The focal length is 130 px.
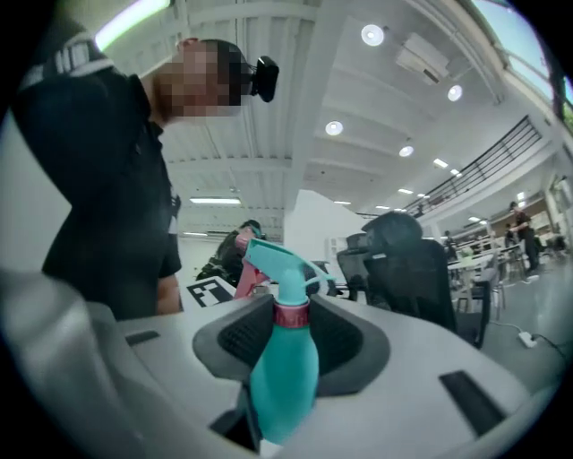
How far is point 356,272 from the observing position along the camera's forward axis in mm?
1129

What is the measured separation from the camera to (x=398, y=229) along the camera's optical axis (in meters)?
0.481

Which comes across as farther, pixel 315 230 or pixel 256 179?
pixel 315 230

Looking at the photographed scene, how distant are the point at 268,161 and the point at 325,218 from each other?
8.188 feet

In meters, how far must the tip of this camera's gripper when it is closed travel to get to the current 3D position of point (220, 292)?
0.128

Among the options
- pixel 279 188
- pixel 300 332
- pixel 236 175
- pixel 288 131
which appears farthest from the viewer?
pixel 279 188

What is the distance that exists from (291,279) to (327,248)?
386.2 centimetres

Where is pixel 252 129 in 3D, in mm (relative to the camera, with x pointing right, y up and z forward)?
(-535, 1341, 1555)

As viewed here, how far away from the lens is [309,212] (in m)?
3.868

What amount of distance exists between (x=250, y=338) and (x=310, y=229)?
3.710m

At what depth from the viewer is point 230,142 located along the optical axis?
1.741 m

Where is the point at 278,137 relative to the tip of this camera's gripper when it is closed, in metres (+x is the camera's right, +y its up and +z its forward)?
(-0.171, 1.340, 1.595)

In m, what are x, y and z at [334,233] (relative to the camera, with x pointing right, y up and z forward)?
(1.284, -0.154, 3.927)

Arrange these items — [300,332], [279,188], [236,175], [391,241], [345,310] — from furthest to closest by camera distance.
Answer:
[279,188] → [236,175] → [391,241] → [300,332] → [345,310]

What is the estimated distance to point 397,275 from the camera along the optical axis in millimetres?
503

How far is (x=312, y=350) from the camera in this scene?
91mm

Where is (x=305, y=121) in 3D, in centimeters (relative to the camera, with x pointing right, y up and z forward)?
(15.8, 118.5, 126.5)

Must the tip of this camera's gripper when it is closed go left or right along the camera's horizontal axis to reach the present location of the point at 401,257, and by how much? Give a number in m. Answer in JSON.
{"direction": "right", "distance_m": 0.470}

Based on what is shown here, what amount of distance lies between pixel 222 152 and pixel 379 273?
2.535 metres

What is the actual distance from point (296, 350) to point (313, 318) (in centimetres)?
3.6

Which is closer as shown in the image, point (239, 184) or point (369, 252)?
point (369, 252)

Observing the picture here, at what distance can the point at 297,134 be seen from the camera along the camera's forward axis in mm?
1451

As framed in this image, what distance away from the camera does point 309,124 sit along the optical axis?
1.286 metres

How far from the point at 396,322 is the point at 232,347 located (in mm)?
82

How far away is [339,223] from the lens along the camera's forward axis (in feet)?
13.261

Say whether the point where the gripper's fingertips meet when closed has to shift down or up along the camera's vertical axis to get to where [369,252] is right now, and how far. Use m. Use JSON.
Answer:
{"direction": "down", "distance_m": 0.071}
